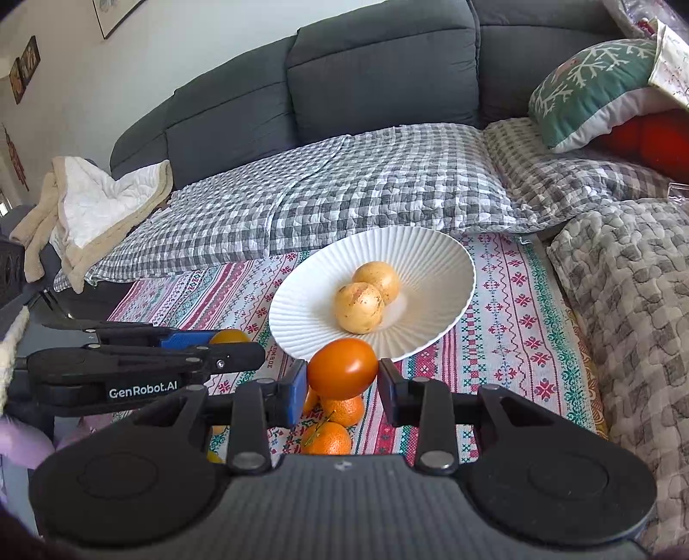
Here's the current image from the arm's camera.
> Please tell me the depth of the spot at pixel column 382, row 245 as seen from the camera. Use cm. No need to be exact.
39 centimeters
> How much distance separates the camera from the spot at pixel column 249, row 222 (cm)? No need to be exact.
51 centimeters
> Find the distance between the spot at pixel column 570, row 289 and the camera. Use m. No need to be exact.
0.26 meters
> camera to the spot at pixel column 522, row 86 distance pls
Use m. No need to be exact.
0.59 meters
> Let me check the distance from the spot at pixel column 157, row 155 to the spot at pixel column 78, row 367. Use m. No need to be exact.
1.37 meters
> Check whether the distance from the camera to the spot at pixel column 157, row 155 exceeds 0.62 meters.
Yep
